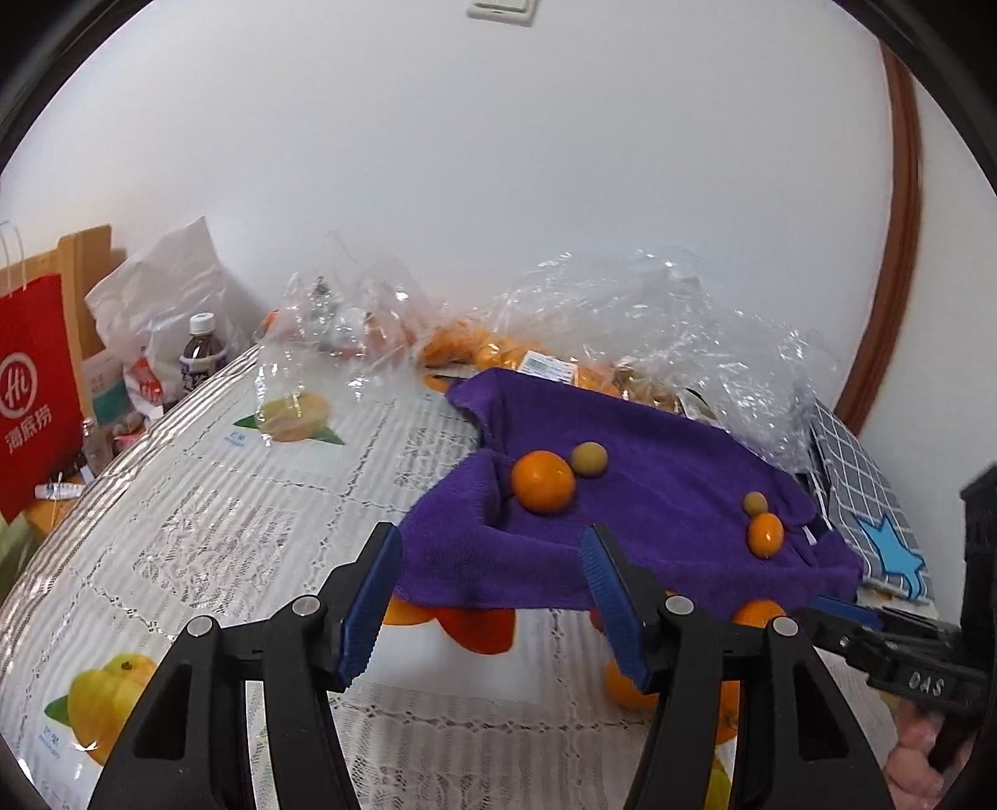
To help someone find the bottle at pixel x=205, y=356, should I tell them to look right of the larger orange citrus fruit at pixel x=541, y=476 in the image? no
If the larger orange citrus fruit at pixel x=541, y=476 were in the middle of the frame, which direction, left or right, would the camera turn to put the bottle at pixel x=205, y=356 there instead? left
